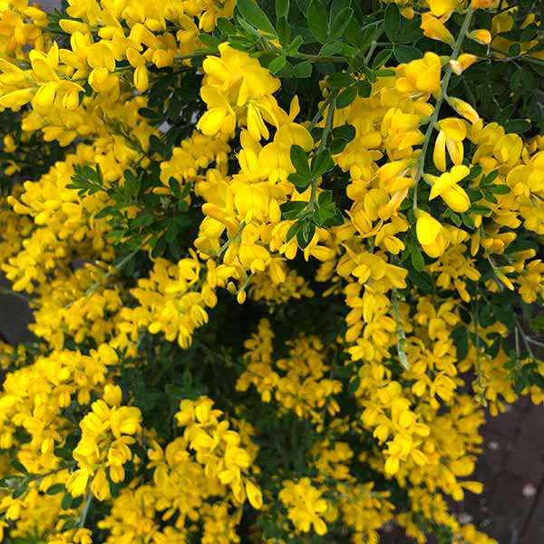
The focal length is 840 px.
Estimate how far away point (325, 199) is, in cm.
28.0
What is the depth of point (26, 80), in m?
0.295
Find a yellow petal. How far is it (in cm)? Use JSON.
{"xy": [426, 228], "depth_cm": 25.4}
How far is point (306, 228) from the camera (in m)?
0.270
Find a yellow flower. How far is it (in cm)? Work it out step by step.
Position in the image: (449, 142)
Edge pixels: (442, 171), (454, 118)
Span in the image = sqrt((454 - 442)^2 + (171 - 118)^2) = 54 px
True span ≈ 1.6 cm
Depth = focal length * true span / span in the image = 840 * 1.6 / 54 = 24.9 cm
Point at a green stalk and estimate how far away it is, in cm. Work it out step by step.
Position in the image: (441, 101)
Edge pixels: (413, 209), (470, 6)
Span in the image = sqrt((470 - 413)^2 + (209 - 6)^2) = 211 px
True span ≈ 6.3 cm
Depth = focal length * true span / span in the image = 840 * 6.3 / 211 = 25.1 cm
